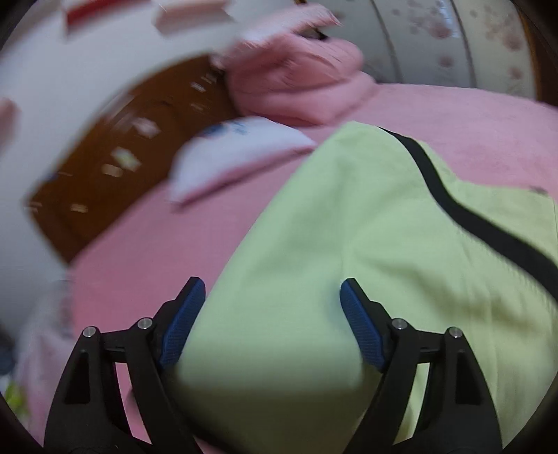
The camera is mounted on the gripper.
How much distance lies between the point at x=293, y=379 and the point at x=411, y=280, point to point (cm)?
12.8 cm

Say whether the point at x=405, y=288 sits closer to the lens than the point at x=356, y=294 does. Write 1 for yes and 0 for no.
0

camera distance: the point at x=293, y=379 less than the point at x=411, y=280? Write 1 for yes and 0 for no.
1

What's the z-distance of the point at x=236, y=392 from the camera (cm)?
7.6 cm

